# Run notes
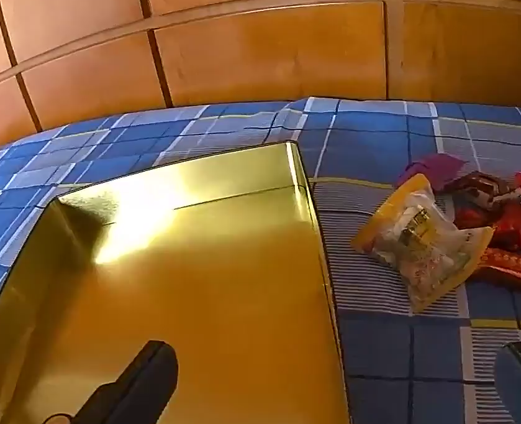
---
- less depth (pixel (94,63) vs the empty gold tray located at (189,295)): the empty gold tray located at (189,295)
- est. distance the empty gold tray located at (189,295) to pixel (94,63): 541 mm
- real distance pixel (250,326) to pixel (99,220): 225 mm
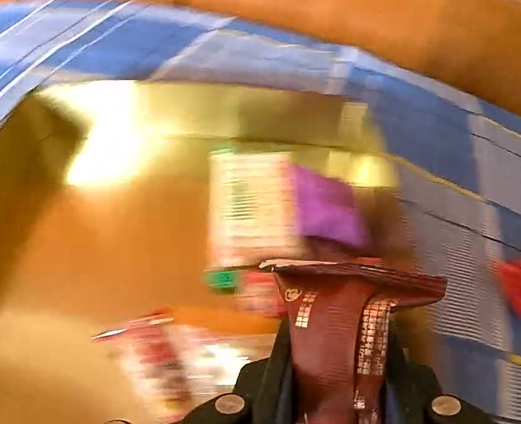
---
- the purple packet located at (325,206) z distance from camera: 230 mm
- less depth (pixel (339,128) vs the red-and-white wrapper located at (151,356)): the red-and-white wrapper located at (151,356)
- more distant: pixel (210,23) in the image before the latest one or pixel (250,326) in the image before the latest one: pixel (210,23) in the image before the latest one
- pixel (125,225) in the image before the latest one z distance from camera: 388 mm
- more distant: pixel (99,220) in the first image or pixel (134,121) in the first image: pixel (134,121) in the first image
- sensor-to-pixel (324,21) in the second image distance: 469 mm
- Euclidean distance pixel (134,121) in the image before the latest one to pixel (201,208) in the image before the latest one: 320 mm
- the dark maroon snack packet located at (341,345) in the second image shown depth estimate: 88 mm
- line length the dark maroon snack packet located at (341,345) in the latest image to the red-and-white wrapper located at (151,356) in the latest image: 110 mm
